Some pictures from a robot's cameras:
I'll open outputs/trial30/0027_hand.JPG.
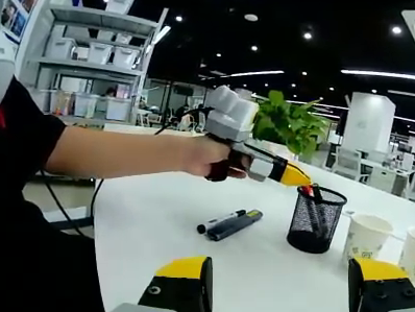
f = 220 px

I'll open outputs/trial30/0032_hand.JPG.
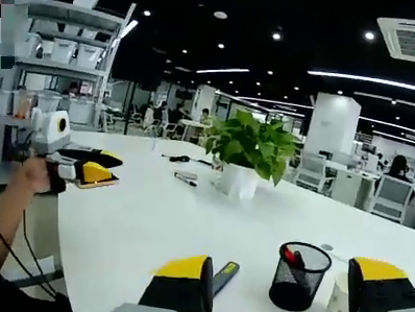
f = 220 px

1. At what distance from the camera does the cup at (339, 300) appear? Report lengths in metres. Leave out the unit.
0.226
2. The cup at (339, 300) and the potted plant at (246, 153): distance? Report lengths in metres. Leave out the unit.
0.558
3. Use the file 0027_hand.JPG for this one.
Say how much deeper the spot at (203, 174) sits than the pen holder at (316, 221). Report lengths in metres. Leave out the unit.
0.070
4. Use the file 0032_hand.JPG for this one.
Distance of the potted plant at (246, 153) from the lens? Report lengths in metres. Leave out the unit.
0.734
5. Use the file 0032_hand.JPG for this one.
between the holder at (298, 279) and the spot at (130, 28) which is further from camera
spot at (130, 28)
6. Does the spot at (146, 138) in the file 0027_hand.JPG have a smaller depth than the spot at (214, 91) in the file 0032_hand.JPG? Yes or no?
yes
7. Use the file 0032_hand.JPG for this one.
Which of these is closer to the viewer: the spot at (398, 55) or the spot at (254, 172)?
spot at (254, 172)
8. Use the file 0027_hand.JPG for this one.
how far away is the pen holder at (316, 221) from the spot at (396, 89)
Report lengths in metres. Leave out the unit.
5.506
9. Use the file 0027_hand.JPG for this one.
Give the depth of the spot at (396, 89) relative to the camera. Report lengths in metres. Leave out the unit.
3.532
